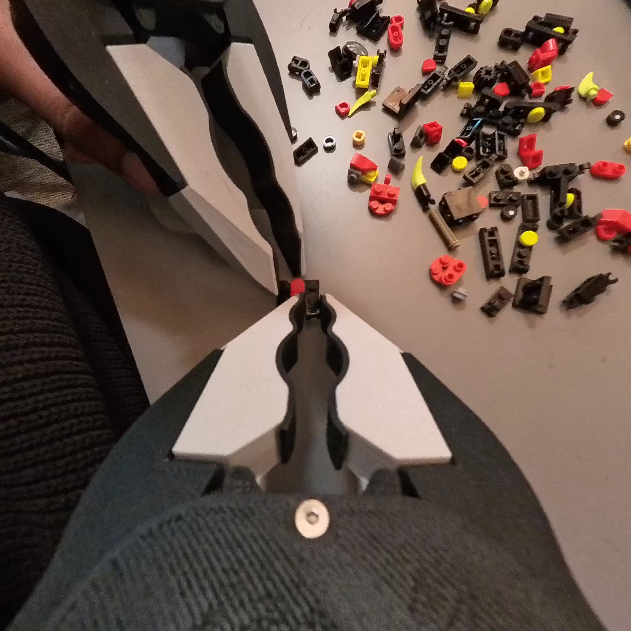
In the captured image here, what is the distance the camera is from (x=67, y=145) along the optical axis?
0.130 metres

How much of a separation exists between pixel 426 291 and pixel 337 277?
5.0cm

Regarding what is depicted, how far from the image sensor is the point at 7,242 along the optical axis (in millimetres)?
136

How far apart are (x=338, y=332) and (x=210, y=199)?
0.231 feet

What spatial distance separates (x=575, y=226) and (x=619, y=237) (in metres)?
0.025

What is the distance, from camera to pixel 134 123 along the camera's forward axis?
91mm

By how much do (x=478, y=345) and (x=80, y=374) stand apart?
0.646 feet

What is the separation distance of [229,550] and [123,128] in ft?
0.372

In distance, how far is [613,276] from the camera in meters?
0.153

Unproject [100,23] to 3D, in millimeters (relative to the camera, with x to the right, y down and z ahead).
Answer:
(-62, -84, 84)

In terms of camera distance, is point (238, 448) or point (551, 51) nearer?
point (238, 448)

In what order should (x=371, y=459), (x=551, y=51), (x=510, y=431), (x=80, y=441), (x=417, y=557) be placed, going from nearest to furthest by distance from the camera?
(x=417, y=557) < (x=371, y=459) < (x=80, y=441) < (x=510, y=431) < (x=551, y=51)

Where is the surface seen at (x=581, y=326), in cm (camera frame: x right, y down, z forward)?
(14.0, 0.6, 15.0)

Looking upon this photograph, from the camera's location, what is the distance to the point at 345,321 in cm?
11.0

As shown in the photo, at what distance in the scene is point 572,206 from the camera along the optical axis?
15.6 cm

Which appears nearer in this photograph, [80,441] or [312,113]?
[80,441]

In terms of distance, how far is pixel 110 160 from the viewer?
11.9 cm

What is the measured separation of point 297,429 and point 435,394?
0.304ft

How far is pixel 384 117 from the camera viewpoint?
18.3 centimetres

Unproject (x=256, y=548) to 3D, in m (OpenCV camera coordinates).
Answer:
(-0.009, 0.038, 0.045)

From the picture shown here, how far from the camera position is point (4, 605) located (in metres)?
0.098

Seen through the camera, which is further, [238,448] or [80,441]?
[80,441]

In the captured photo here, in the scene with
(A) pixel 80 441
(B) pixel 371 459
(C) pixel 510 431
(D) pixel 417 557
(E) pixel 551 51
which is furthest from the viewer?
(E) pixel 551 51
